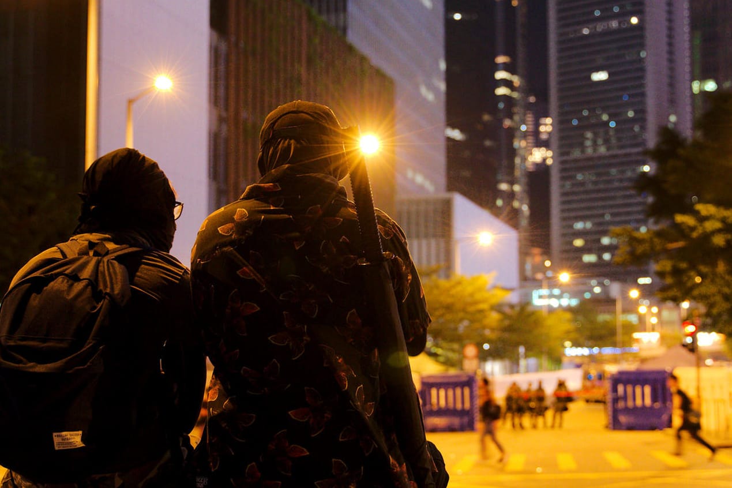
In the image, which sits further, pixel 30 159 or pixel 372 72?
pixel 372 72

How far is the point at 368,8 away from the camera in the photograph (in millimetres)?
77312

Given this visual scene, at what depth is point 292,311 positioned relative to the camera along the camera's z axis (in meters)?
2.25

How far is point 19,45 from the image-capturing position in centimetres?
2903

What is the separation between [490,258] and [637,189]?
42.6 meters

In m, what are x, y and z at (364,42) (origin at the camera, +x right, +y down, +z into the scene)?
(-0.10, -17.78, 77.94)

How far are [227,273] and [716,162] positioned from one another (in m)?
26.7

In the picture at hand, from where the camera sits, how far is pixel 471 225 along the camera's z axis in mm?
71000

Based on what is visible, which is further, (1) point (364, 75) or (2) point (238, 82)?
(1) point (364, 75)

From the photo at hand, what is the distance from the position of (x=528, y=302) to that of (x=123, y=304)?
192 ft

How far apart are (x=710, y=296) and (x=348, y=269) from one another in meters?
28.0

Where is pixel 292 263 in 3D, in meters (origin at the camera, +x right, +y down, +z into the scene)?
(-0.19, 0.05, 2.29)

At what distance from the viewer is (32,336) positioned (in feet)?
7.74

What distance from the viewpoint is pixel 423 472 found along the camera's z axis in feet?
7.54

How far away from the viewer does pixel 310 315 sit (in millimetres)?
2250

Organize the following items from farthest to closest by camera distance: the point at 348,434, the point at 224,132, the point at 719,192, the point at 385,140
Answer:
the point at 385,140 > the point at 224,132 > the point at 719,192 > the point at 348,434

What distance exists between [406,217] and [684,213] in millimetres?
41057

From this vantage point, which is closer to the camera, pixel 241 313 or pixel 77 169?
pixel 241 313

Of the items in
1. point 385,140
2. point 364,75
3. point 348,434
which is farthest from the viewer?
point 385,140

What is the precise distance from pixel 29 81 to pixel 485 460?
66.2ft

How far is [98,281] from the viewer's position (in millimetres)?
2488

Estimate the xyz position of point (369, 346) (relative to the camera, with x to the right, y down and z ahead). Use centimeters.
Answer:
(1, 27, 229)

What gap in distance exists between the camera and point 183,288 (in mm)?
2623
